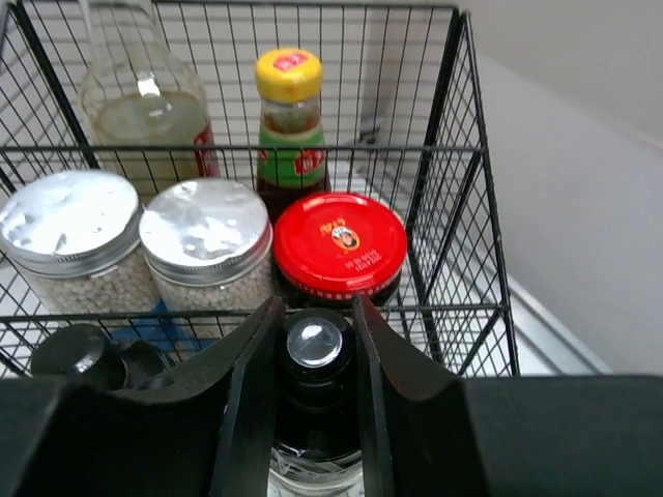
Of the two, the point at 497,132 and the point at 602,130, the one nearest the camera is the point at 602,130.
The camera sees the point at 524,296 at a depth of 0.402 metres.
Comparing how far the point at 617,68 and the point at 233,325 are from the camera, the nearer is the point at 233,325.
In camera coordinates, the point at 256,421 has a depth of 0.103 metres.
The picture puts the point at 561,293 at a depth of 0.393 metres.
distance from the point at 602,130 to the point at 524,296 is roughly 0.163 metres
